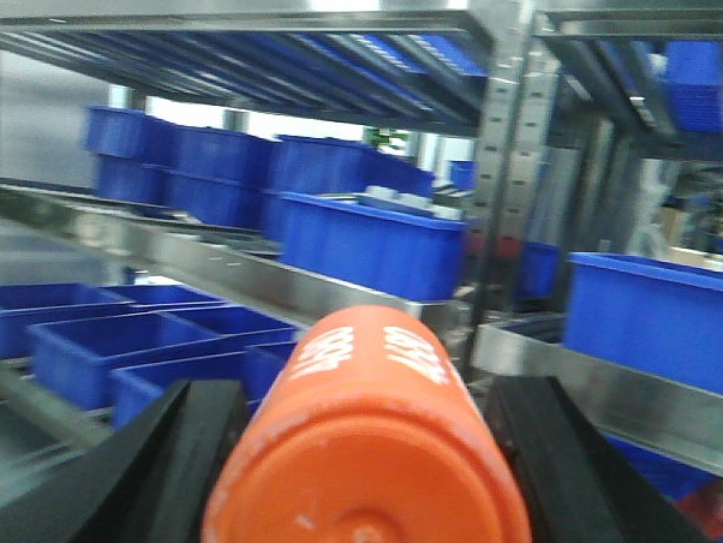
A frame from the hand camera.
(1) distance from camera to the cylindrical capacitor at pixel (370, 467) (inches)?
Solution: 3.4in
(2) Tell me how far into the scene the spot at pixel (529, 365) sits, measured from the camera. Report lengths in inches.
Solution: 38.2in
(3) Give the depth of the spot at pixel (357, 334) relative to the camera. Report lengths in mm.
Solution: 134mm
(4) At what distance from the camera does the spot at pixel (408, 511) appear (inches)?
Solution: 3.4in
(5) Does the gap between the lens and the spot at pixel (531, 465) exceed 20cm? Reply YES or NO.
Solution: NO
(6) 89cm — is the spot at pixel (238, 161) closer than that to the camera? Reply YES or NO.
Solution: NO
